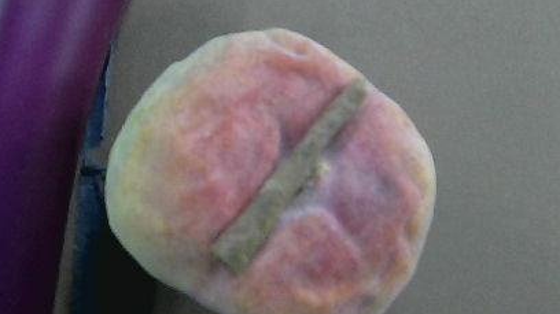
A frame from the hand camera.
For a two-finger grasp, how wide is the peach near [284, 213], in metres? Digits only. 0.073
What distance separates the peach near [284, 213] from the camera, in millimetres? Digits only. 135
